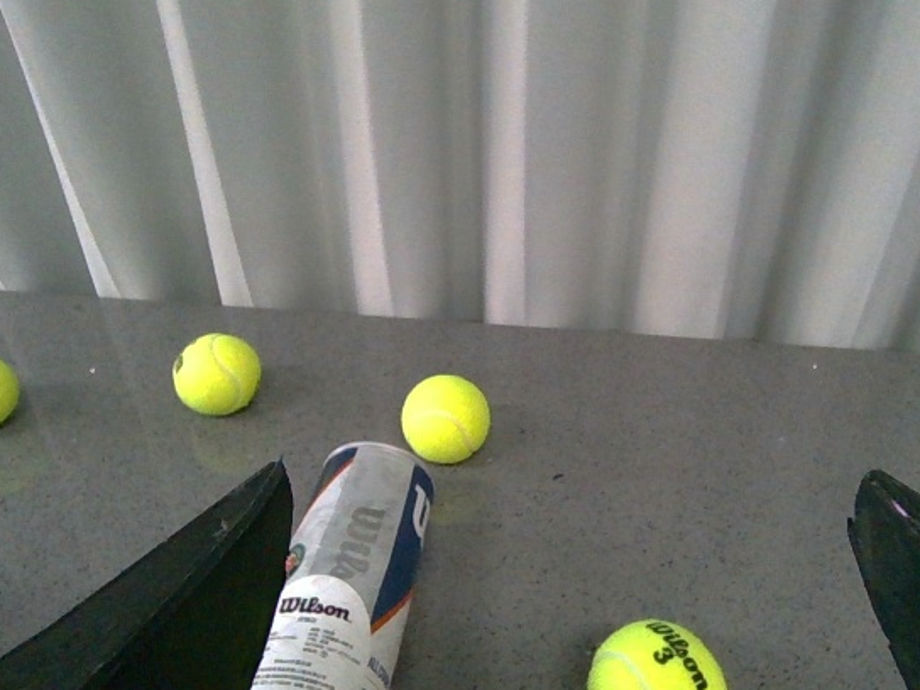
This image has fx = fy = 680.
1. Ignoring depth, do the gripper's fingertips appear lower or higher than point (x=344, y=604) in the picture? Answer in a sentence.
In the picture, the gripper's fingertips appear higher than point (x=344, y=604).
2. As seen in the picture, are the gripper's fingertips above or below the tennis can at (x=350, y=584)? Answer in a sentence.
The gripper's fingertips appear above the tennis can at (x=350, y=584) in the picture.
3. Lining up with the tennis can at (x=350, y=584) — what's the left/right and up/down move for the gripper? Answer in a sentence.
The in-plane displacement between the gripper axis and the tennis can at (x=350, y=584) amounts to 88 millimeters to the left and 213 millimeters down.
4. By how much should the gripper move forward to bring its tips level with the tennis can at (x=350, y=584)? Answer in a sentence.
The approach-axis offset between the TCP and the tennis can at (x=350, y=584) is 158 millimeters.
